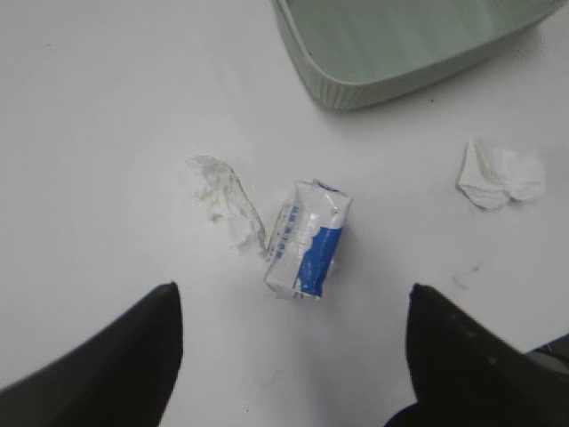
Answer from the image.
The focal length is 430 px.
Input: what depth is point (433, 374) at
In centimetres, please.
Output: 10.1 cm.
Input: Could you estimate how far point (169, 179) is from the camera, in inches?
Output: 14.6 in.
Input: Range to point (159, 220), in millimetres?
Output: 365 mm.
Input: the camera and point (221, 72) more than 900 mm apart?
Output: Nope.
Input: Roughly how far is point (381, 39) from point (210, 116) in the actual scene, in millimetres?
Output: 167 mm.
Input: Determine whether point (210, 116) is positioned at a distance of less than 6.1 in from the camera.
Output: Nope.
